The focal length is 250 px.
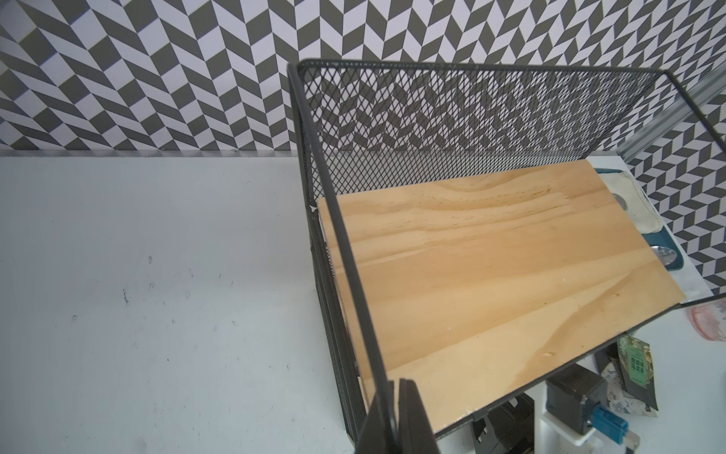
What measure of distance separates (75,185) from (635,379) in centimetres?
77.4

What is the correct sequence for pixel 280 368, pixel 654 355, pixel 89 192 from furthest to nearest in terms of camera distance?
pixel 654 355
pixel 89 192
pixel 280 368

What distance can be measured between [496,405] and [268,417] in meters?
0.222

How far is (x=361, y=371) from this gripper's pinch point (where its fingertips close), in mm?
36

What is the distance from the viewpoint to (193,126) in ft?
1.200

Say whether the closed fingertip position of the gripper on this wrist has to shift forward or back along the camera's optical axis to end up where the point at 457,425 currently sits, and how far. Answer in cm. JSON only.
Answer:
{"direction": "forward", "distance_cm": 4.8}

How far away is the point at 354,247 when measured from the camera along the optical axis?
0.571 ft

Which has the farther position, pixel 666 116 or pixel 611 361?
pixel 666 116

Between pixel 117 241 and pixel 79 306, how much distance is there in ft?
0.238

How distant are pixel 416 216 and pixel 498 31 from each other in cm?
33.2

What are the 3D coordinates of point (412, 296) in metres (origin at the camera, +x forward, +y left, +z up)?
(0.167, -0.024, -0.037)

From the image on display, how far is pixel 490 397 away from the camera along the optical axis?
0.495 feet

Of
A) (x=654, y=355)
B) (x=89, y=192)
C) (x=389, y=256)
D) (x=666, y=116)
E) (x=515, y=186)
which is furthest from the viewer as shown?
(x=666, y=116)

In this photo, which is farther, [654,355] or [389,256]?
[654,355]

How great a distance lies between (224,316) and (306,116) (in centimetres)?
26.3

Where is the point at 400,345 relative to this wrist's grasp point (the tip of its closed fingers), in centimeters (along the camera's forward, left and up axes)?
(5.8, -1.4, -1.1)

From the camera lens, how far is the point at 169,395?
9.75 inches

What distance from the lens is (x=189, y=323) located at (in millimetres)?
278

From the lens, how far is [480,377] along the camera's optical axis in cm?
15.4

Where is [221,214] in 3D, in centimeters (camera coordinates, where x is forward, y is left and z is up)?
(34.4, 21.1, 2.8)

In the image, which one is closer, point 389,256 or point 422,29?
point 389,256

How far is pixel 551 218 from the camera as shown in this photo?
0.729 ft

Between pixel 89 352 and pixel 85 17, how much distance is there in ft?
1.026

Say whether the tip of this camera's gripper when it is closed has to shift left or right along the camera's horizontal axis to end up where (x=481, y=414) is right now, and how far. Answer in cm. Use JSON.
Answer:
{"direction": "right", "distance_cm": 6.1}

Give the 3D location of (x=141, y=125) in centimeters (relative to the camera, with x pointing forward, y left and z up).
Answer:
(34.7, 32.2, 14.3)

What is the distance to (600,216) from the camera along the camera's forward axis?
235mm

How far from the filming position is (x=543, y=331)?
0.174 meters
